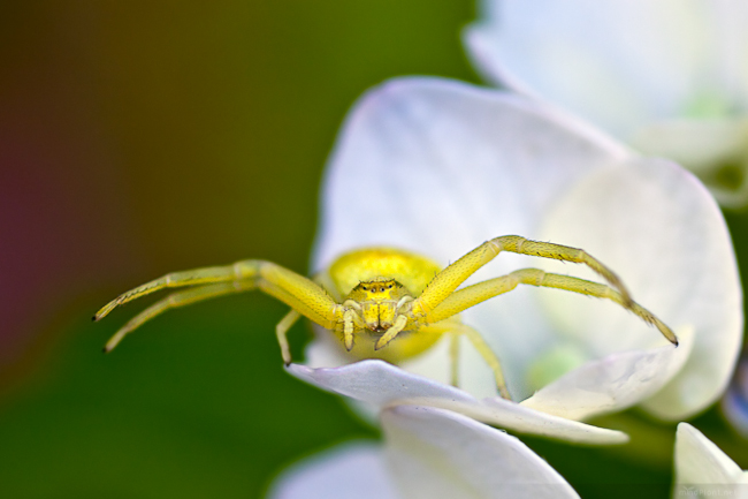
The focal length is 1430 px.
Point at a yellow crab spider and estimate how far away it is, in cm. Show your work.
Pixel: (383, 295)
Endpoints: (93, 318), (650, 314)
Apparent size = √((650 − 93)² + (318 − 314)²) = 557 px
Actual size ≈ 1.9 cm
Depth = focal length × actual size ÷ apparent size = 1430 × 1.9 ÷ 557 = 4.9 cm
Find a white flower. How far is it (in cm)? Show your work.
Pixel: (534, 193)
Endpoints: (337, 148), (731, 369)
Apparent size = √((731 − 337)² + (369 − 148)²) = 452 px
Actual size ≈ 1.7 cm
Depth = focal length × actual size ÷ apparent size = 1430 × 1.7 ÷ 452 = 5.4 cm
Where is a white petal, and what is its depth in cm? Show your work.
Pixel: (450, 398)
Endpoints: (287, 368), (625, 439)
Apparent size = √((625 − 287)² + (439 − 368)²) = 345 px
Actual size ≈ 1.1 cm
Depth = focal length × actual size ÷ apparent size = 1430 × 1.1 ÷ 345 = 4.6 cm
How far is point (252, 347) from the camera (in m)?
0.071
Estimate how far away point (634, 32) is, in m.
0.061
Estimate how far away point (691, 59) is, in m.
0.060
